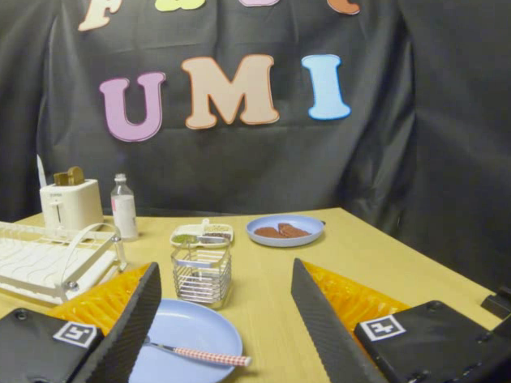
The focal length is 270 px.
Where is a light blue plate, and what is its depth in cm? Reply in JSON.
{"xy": [307, 223], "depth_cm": 66.5}
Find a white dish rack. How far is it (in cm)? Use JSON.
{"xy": [44, 264], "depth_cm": 42.2}
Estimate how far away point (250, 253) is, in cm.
53.8
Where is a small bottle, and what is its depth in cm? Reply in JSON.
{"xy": [122, 199], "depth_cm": 62.7}
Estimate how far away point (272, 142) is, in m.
0.970
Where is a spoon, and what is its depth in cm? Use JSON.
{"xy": [227, 359], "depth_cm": 18.6}
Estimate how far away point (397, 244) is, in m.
0.492
